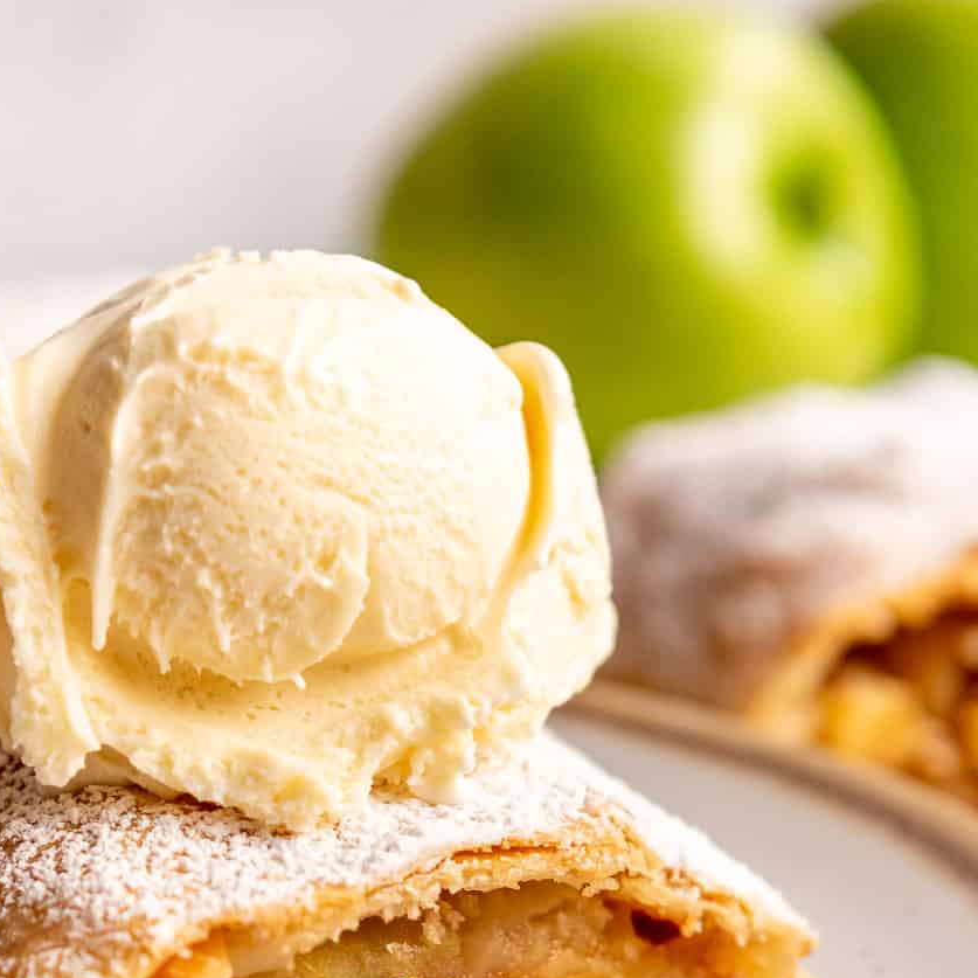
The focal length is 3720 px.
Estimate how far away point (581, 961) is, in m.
0.340
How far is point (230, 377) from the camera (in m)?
0.321
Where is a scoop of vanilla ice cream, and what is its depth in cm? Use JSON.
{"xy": [238, 538], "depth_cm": 32.3}
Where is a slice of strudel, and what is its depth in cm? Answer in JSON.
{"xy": [188, 957], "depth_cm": 31.4}
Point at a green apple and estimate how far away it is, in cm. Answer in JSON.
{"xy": [665, 214], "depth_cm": 55.9}
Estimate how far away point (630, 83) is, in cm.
56.8
